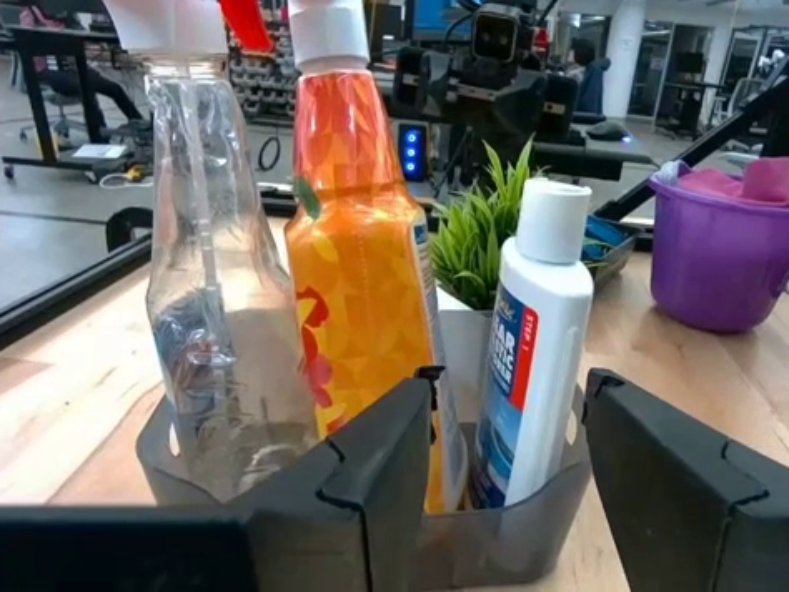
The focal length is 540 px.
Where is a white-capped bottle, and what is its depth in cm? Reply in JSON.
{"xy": [535, 341], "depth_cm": 20.9}
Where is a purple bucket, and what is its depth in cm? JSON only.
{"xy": [726, 258], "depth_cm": 48.1}
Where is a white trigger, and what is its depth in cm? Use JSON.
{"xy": [328, 30], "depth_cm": 22.5}
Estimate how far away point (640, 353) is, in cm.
47.3
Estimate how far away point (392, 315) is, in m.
0.22
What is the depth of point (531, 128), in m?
0.53
